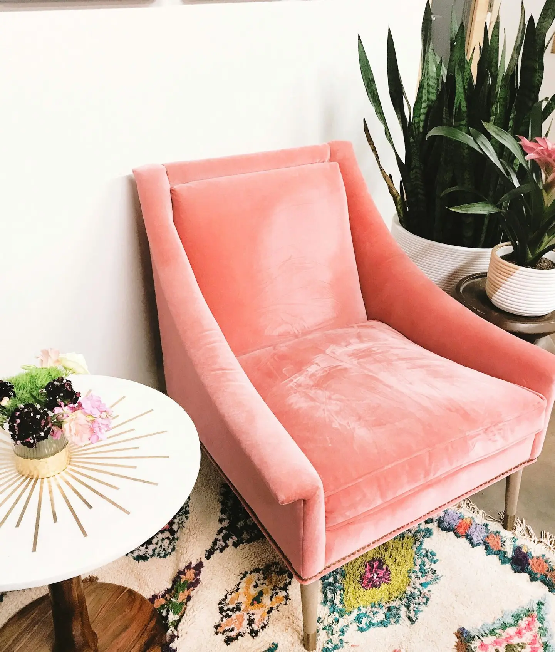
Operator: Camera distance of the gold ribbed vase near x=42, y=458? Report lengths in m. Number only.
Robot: 1.56
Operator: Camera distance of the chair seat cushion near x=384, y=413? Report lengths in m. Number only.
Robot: 1.87
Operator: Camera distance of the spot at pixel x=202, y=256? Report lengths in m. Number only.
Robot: 2.07
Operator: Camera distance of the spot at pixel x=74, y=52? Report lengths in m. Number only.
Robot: 1.87
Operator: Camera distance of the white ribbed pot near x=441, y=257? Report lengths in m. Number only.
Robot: 2.58
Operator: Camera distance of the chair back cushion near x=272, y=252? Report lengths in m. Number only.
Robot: 2.15
